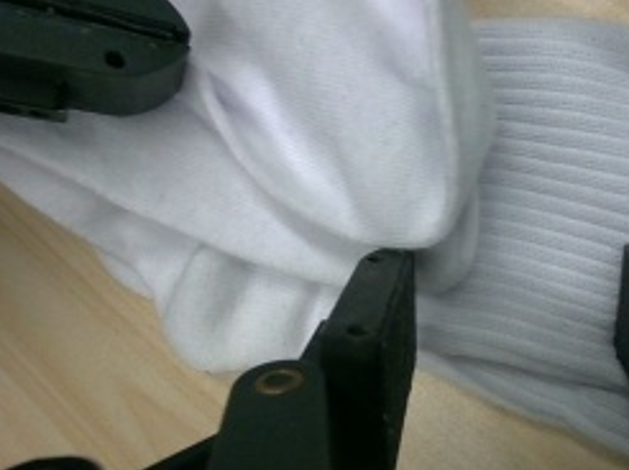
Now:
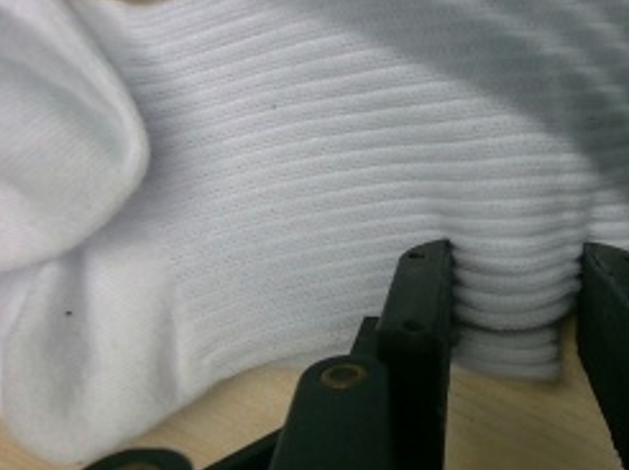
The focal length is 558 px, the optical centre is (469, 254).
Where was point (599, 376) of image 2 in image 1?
on the gripper
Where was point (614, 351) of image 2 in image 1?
on the gripper
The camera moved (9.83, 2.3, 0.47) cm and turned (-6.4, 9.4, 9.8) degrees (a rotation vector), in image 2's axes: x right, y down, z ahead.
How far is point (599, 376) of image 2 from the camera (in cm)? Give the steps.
Match in image 1: it moves with the camera, so can't triangulate
Estimated depth ≈ 8.3 cm
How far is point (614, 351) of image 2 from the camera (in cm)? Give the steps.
Match in image 1: it moves with the camera, so can't triangulate
Estimated depth ≈ 7.7 cm
